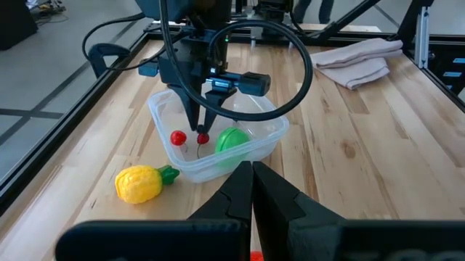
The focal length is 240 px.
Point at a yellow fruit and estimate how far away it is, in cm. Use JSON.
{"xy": [141, 180], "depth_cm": 29.0}
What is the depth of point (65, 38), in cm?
310.4
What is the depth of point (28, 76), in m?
2.377
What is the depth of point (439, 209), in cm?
30.4
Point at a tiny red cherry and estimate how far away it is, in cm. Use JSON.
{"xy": [178, 138], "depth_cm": 36.3}
